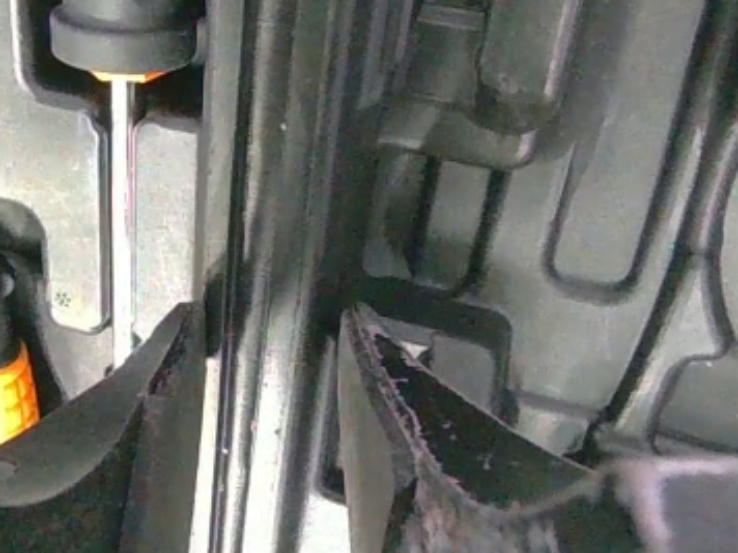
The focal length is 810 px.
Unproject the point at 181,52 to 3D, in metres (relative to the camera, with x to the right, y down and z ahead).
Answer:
(-0.031, -0.037, 0.129)

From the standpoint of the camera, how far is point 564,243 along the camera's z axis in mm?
143

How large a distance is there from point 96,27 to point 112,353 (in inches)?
2.72

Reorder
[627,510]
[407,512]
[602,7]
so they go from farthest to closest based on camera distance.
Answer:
1. [602,7]
2. [407,512]
3. [627,510]

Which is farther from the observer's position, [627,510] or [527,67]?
[527,67]

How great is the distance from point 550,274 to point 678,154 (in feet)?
0.094

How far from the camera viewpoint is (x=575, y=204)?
0.457 feet

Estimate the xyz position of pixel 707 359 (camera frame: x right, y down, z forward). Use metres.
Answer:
(0.058, 0.014, 0.147)

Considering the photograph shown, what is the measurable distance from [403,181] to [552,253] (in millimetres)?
28

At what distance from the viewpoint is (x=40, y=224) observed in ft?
0.481

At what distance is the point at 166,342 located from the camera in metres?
0.115

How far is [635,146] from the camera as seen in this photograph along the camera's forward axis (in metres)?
0.133

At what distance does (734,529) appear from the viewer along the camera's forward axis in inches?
1.36

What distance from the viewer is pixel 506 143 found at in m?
0.133

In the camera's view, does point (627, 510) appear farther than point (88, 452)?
No

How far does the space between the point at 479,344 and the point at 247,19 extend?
68 mm

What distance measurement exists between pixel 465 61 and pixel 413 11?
0.011 metres

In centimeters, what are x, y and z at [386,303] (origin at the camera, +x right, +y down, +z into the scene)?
(0.3, 0.5, 14.8)

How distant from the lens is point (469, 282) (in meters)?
0.148

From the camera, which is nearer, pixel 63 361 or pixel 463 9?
pixel 463 9

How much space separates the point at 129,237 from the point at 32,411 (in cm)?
6.2

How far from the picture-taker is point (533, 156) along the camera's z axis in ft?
0.445

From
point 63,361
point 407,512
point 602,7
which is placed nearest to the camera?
point 407,512
